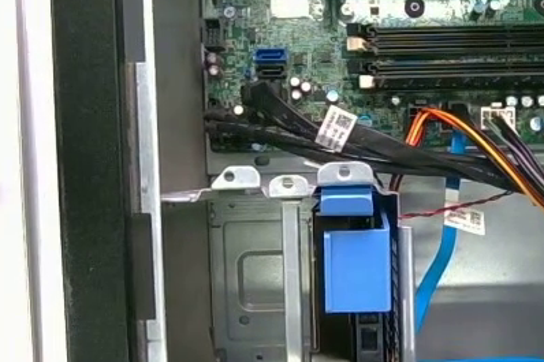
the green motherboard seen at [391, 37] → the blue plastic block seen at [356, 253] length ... 17.0 cm
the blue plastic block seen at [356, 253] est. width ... 2.1 cm
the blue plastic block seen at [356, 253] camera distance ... 17.2 cm
